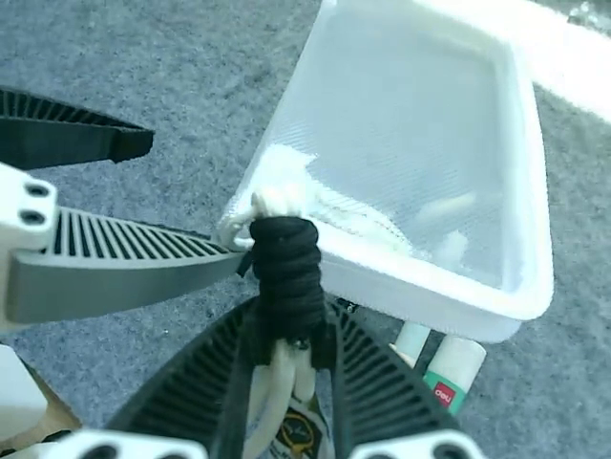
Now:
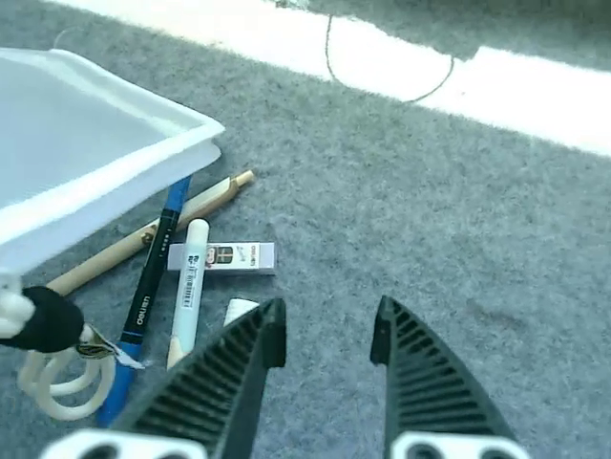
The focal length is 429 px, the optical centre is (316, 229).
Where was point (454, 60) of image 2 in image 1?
out of view
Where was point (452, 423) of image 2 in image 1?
on the gripper
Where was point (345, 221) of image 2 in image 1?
[600, 289]
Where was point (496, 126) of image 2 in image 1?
out of view
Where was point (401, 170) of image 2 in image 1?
out of view
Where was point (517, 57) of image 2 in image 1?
out of view
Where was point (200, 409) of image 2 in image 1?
on the gripper
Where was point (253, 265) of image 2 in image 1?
[484, 301]
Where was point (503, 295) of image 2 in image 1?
out of view
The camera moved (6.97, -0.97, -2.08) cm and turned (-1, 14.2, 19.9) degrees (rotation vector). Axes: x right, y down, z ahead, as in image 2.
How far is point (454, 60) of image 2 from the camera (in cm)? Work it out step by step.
Match in image 1: out of view, so can't triangulate
Depth ≈ 31.7 cm
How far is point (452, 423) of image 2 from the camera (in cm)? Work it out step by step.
Match in image 1: it moves with the camera, so can't triangulate
Depth ≈ 8.1 cm
